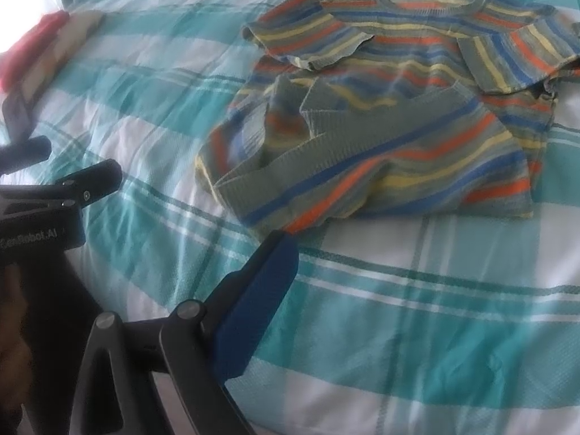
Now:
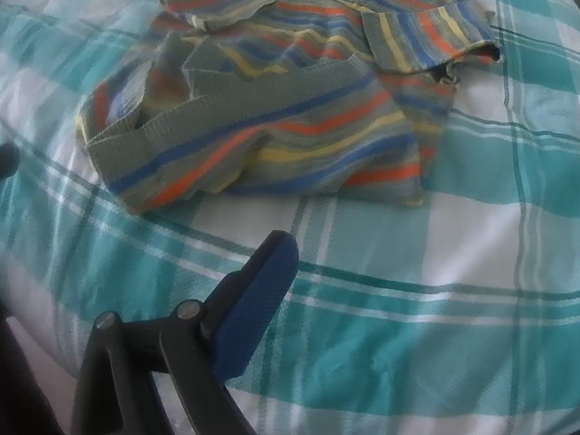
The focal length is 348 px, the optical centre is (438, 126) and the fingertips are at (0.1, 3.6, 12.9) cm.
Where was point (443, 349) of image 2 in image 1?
[551, 346]
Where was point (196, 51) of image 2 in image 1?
[310, 92]
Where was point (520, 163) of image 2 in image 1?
out of view
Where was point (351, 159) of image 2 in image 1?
[467, 179]
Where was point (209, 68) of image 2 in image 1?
[326, 108]
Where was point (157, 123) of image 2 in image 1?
[283, 161]
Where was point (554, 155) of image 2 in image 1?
out of view
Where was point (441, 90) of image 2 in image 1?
[541, 106]
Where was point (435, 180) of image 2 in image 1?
[543, 192]
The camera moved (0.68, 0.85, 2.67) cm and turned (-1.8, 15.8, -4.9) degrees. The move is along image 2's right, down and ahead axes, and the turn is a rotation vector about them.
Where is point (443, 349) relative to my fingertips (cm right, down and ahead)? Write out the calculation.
Same point in image 1: (551, 346)
Lens distortion: too large to triangulate
Estimated depth ~ 19.6 cm
Right of the camera ~ 0.3 cm
Down from the camera ~ 14.8 cm
From the fingertips = (right, down, depth) - fingertips = (0.3, 14.8, 19.6) - (0.1, 3.6, 12.9) = (0.2, 11.2, 6.7) cm
Would closing now pinch that exact spot? no
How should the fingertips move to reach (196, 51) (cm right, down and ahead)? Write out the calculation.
Same point in image 1: (310, 92)
Lens distortion: too large to triangulate
Estimated depth ~ 21.8 cm
Right of the camera ~ -18.8 cm
Down from the camera ~ -5.8 cm
From the fingertips = (right, down, depth) - fingertips = (-18.8, -5.8, 21.8) - (0.1, 3.6, 12.9) = (-18.9, -9.4, 8.9) cm
Would closing now pinch that exact spot? no
